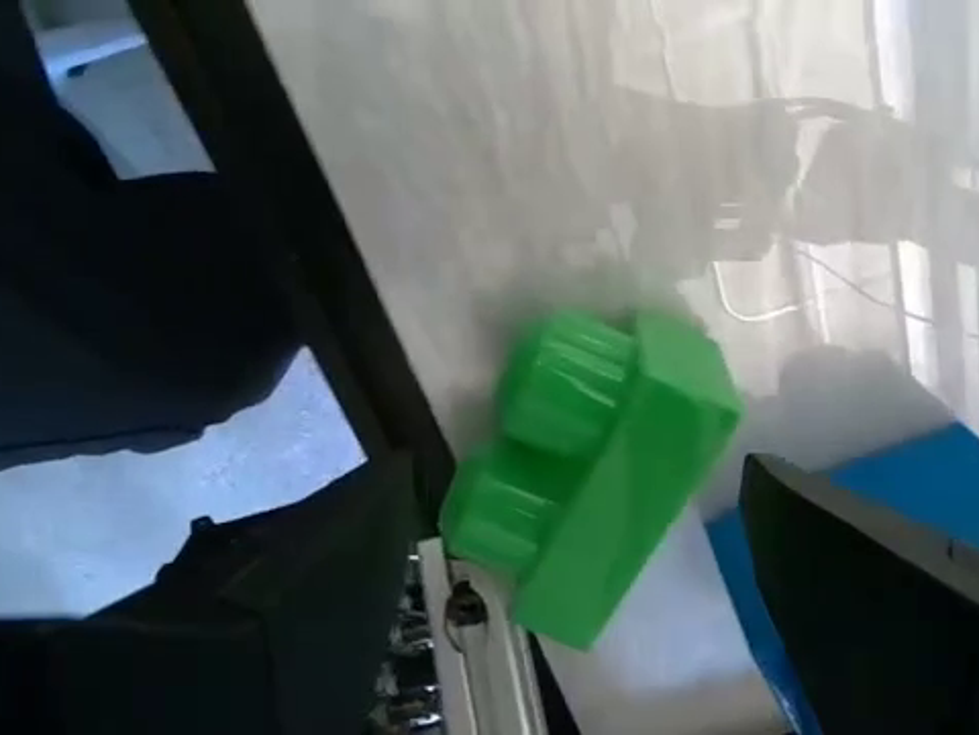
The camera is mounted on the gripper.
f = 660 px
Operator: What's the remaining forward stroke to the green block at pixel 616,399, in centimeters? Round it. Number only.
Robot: 1
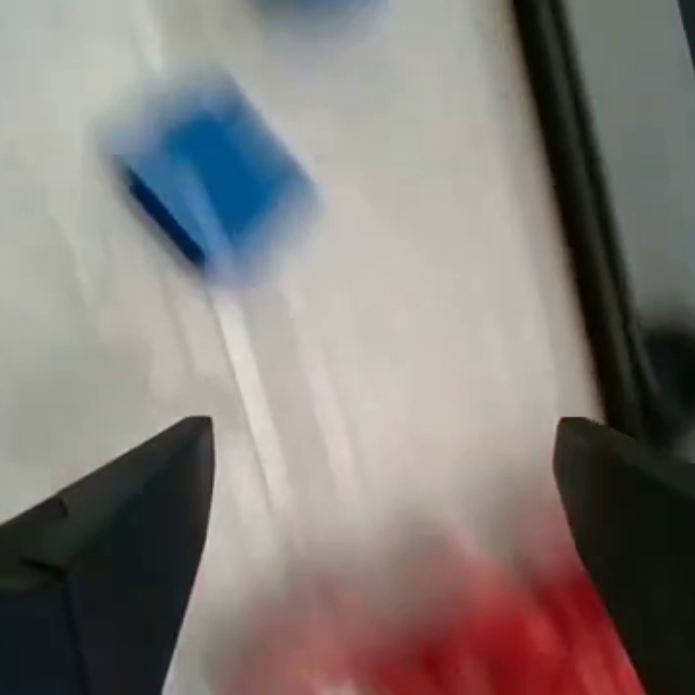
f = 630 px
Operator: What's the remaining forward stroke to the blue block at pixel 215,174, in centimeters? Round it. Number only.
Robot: 15
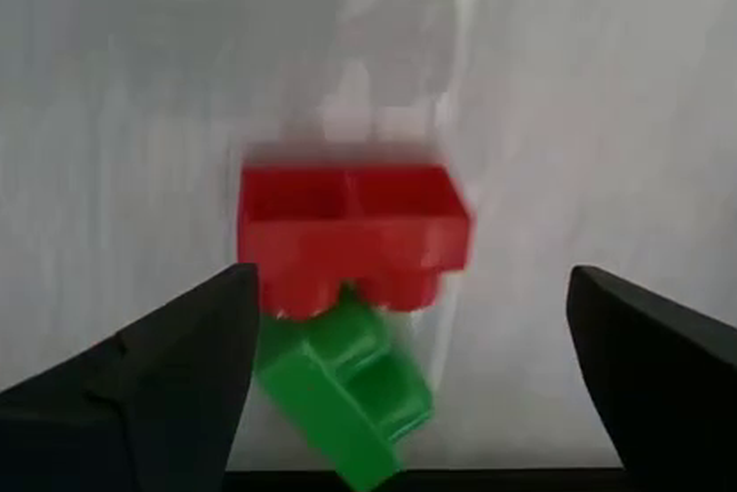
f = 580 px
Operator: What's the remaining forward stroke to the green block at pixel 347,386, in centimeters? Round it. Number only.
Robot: 6
